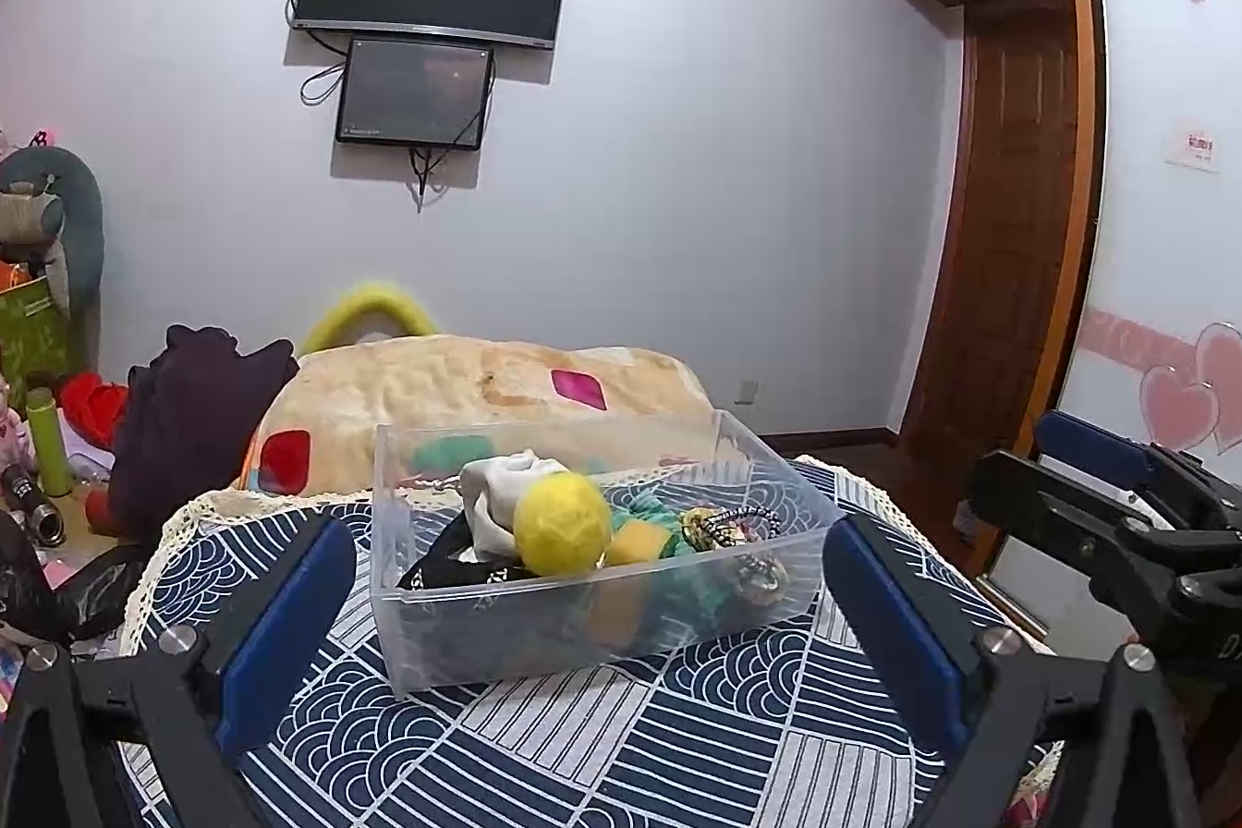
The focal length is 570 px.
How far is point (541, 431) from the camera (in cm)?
38.8
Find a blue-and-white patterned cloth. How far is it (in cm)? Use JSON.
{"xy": [706, 801], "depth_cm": 19.0}
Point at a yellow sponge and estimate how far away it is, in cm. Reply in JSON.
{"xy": [634, 542], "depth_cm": 27.3}
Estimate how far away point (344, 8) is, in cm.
118.5
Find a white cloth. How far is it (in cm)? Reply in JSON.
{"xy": [490, 484], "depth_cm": 26.2}
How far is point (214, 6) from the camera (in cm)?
109.6
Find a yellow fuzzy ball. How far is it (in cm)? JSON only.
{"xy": [562, 521], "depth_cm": 23.2}
